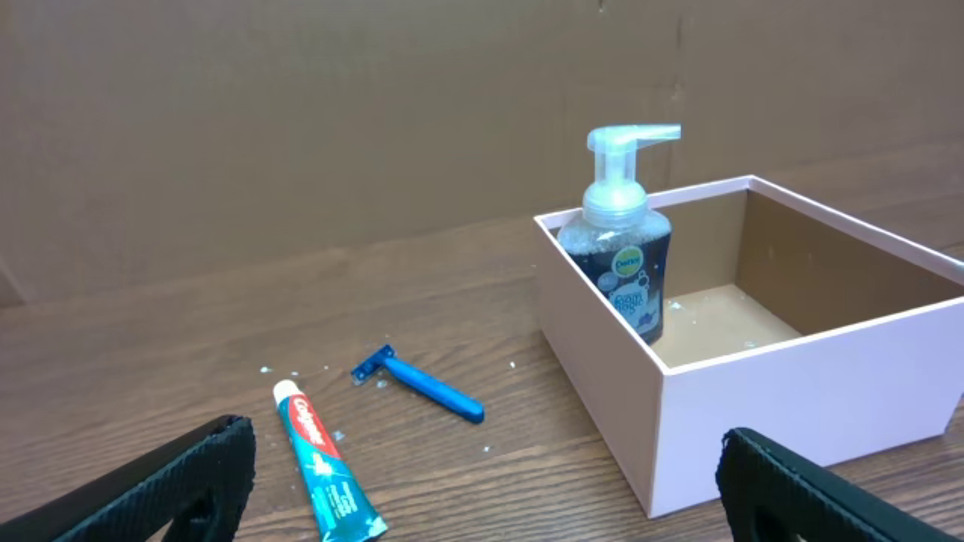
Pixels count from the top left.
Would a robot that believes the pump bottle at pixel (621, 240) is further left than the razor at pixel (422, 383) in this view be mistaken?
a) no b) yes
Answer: b
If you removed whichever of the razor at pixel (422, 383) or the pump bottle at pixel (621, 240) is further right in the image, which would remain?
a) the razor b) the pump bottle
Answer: a
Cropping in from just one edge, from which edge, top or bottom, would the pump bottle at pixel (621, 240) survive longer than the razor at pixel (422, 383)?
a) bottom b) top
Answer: a
